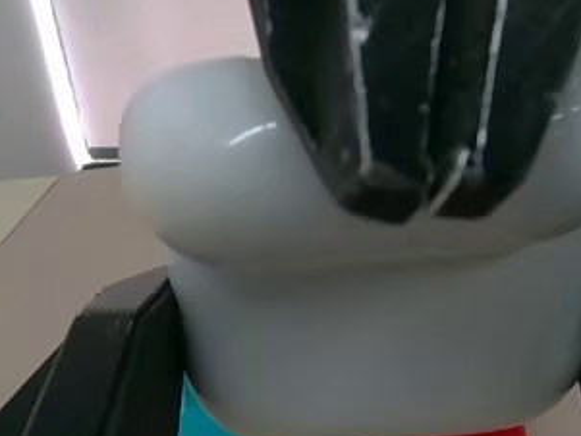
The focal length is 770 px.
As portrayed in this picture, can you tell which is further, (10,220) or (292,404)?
(10,220)

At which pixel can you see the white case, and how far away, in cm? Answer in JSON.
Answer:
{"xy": [385, 344], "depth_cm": 8.6}

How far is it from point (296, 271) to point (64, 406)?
1.07 inches

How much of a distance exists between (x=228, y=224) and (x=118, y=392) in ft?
0.061

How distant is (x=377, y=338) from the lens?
8.6 centimetres

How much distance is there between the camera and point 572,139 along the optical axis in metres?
0.070

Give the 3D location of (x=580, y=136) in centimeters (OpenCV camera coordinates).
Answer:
(2.7, -0.8, 7.0)

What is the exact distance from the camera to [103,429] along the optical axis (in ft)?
0.213

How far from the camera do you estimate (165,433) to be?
8.6 cm

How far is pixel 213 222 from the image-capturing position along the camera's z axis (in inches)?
2.89

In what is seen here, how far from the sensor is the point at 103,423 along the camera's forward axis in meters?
0.065

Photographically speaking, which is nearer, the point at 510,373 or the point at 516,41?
the point at 516,41

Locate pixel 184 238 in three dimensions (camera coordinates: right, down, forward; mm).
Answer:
(-11, 2, 76)

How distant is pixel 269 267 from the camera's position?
3.12 inches

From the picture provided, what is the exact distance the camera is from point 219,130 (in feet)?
0.235

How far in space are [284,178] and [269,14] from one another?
15mm

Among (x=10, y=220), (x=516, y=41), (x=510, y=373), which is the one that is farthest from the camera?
(x=10, y=220)

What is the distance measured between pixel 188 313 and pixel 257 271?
0.014 metres
